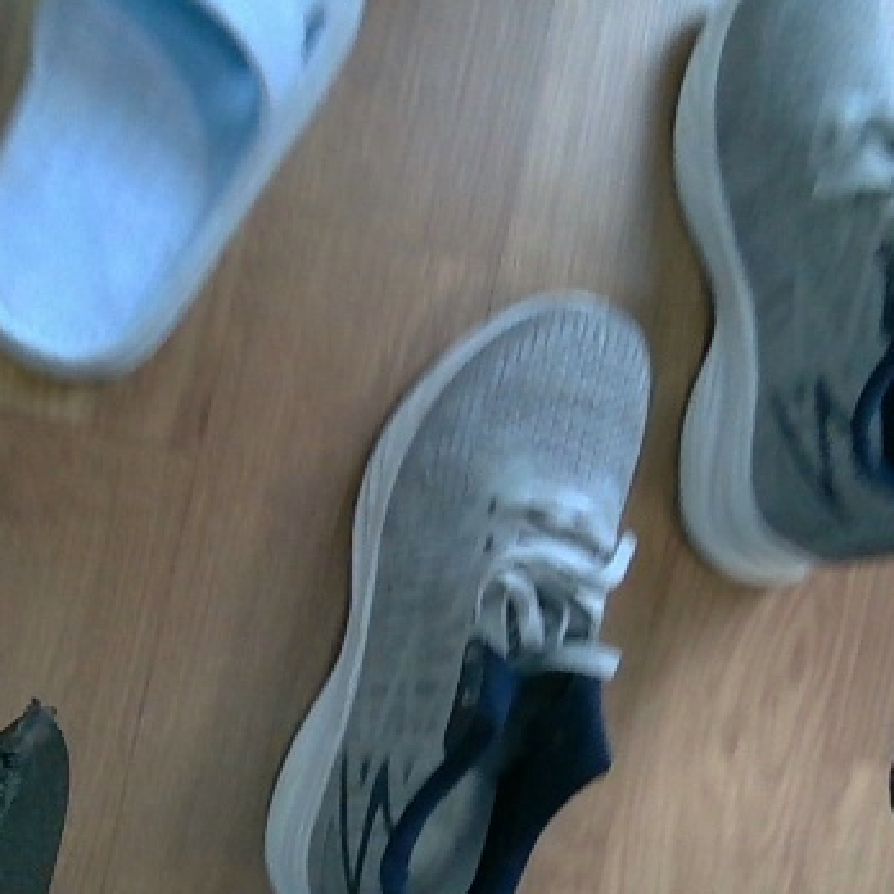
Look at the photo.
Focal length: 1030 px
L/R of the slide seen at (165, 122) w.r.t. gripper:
Left.
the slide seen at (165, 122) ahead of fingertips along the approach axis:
29.5 centimetres.
